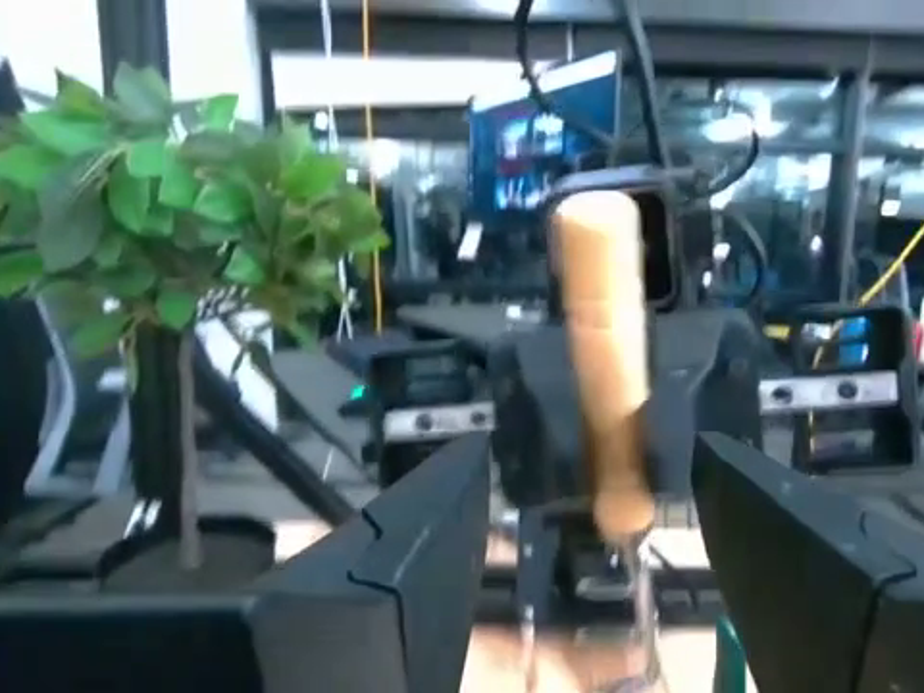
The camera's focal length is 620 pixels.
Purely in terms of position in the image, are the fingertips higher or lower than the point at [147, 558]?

higher

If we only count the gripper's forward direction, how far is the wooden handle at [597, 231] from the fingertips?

36 mm

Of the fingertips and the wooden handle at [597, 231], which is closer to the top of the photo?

the wooden handle at [597, 231]

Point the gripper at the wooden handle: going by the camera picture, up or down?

up

